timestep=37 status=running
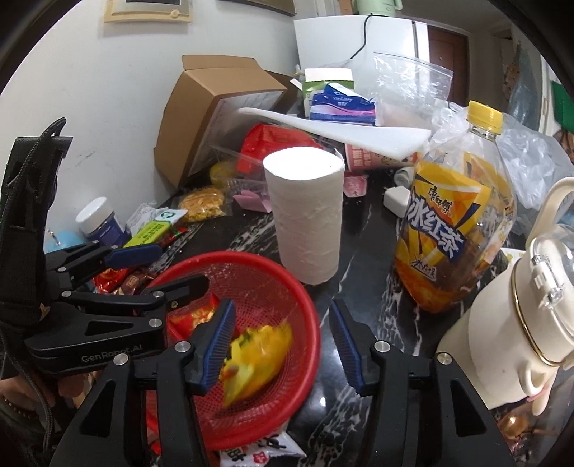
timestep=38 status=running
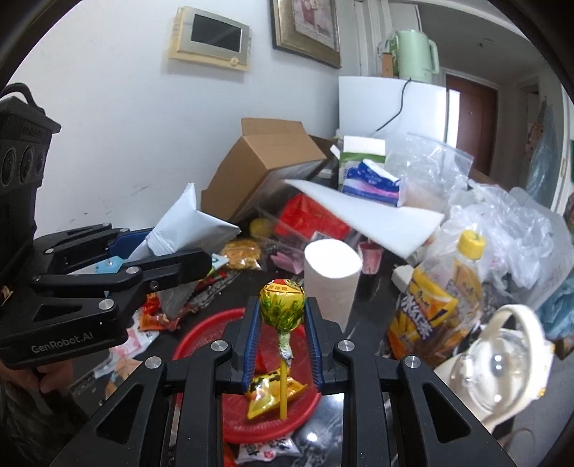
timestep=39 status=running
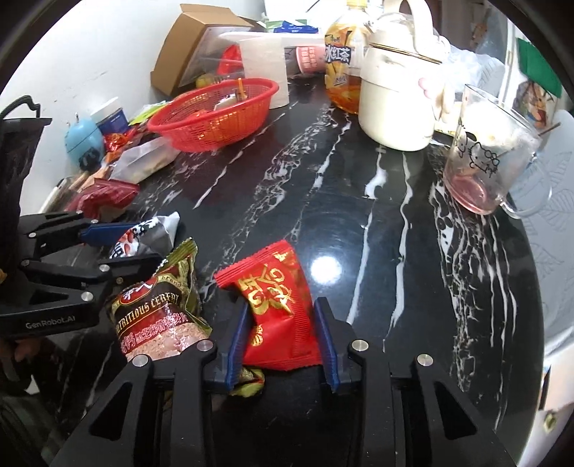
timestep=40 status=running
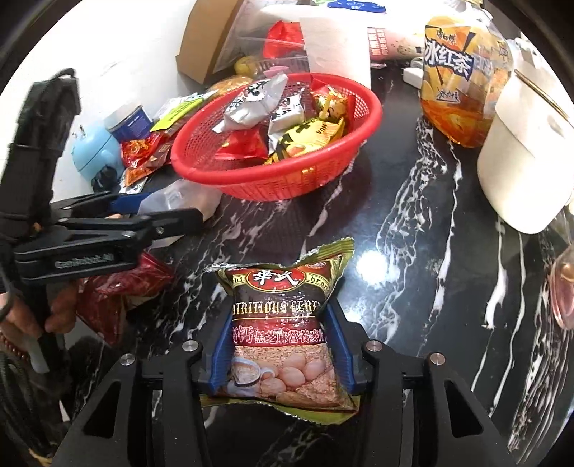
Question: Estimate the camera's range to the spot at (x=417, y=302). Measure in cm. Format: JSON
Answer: {"result_cm": 11.7}

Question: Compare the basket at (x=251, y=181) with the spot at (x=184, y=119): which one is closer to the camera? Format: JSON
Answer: {"result": "basket at (x=251, y=181)"}

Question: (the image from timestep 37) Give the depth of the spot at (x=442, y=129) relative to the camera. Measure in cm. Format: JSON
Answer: {"result_cm": 23.9}

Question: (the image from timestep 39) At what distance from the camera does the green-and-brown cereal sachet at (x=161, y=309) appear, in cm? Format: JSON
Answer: {"result_cm": 9.3}

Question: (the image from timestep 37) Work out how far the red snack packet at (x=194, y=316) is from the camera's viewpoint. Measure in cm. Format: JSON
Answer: {"result_cm": 19.1}

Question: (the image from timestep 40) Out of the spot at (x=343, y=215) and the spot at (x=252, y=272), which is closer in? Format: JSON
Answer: {"result": "spot at (x=252, y=272)"}

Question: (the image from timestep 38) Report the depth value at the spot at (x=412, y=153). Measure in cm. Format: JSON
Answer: {"result_cm": 43.3}

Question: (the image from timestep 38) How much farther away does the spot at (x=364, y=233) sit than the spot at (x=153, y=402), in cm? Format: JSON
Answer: {"result_cm": 26.2}

